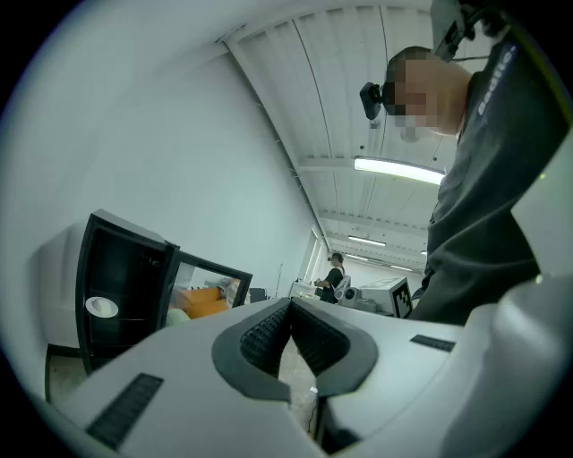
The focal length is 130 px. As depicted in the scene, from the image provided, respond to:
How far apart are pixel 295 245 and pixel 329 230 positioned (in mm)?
2174

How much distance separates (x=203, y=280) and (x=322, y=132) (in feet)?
7.338

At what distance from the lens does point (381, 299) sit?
0.144 meters

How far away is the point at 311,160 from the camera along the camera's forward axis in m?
2.222

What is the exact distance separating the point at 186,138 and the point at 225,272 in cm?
110.6

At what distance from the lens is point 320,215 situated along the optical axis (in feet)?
12.756

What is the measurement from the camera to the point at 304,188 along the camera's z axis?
281.6 cm

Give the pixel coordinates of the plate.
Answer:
(102, 307)

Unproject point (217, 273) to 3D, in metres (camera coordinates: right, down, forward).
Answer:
(-0.317, 0.197, 0.558)

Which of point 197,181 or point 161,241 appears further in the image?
point 197,181

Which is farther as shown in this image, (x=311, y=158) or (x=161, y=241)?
(x=311, y=158)

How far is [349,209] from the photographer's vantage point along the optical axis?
11.048 feet

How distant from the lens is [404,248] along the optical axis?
365.7 cm

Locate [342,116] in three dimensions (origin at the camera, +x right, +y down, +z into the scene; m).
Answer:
(0.721, -1.481, 1.380)

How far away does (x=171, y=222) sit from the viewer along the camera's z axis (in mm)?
858

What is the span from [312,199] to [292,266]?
166.2 centimetres

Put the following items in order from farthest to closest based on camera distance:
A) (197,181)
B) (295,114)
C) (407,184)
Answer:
(407,184) → (295,114) → (197,181)

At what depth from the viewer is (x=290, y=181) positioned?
2.475 metres
